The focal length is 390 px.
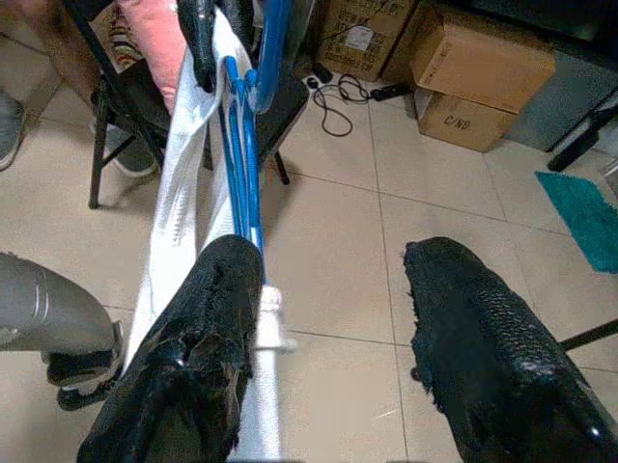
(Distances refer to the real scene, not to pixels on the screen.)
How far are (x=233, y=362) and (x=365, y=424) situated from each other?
0.98m

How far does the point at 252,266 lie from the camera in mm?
85

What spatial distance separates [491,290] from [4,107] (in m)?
1.43

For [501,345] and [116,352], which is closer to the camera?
[501,345]

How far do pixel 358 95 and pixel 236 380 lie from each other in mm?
1680

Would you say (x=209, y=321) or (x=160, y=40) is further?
(x=160, y=40)

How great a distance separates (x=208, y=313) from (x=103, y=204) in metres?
1.16

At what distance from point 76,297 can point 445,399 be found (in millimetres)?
515

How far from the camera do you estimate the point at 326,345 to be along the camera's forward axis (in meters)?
0.99

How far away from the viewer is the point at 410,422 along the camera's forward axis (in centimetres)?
94.4

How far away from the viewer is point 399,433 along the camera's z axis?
3.038 ft

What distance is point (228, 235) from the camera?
9.9cm

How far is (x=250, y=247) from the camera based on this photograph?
3.65 inches

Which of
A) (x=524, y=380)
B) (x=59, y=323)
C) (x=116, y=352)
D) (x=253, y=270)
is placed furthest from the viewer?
(x=116, y=352)

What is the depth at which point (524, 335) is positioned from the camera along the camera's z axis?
2.37 inches

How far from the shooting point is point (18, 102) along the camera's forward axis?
3.852ft

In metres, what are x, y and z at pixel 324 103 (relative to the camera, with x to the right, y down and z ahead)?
(0.063, -0.499, 1.536)

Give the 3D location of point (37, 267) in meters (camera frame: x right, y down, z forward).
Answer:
(-0.303, 0.043, 0.429)

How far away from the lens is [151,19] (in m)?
0.68

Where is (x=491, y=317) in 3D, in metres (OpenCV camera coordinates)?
(0.030, 0.015, 0.064)

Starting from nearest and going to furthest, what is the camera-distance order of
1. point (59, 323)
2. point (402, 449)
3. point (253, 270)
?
point (253, 270), point (59, 323), point (402, 449)

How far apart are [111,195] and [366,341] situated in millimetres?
823
